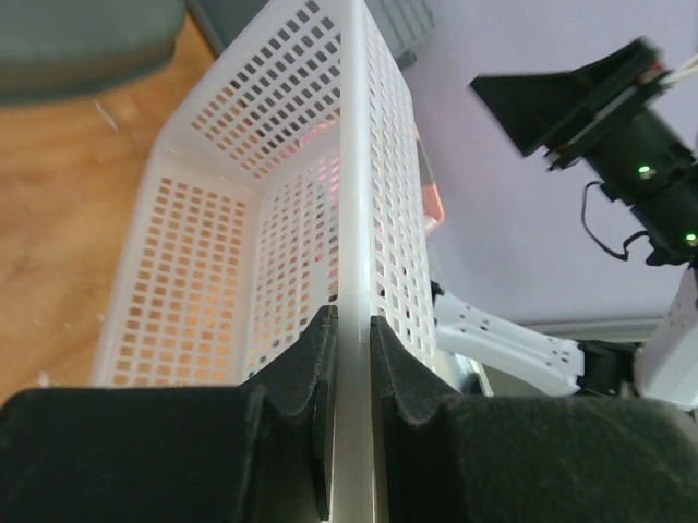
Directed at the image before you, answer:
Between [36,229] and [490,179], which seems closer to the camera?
[36,229]

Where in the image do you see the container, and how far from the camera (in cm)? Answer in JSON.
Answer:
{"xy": [273, 185], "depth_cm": 30.6}

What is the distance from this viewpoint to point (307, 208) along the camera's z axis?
0.890 feet

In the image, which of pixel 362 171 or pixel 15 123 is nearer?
pixel 362 171

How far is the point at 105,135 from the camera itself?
39.0 cm

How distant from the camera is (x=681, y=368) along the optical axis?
0.424 meters

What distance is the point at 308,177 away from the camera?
11.17 inches

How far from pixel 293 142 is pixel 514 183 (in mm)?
533

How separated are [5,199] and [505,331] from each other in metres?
0.513

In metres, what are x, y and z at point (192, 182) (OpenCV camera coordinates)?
(-0.112, -0.057, 0.292)

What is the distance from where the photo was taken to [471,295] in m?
0.874

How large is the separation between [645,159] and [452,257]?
1.819ft

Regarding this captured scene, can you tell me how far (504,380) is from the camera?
29.83 inches

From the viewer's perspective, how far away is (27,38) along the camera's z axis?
0.302 m

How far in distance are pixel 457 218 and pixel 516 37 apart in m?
0.311

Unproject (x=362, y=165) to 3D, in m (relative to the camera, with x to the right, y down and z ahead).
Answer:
(0.003, -0.037, 0.157)

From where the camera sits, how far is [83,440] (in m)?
0.031

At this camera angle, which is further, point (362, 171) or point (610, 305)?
point (610, 305)
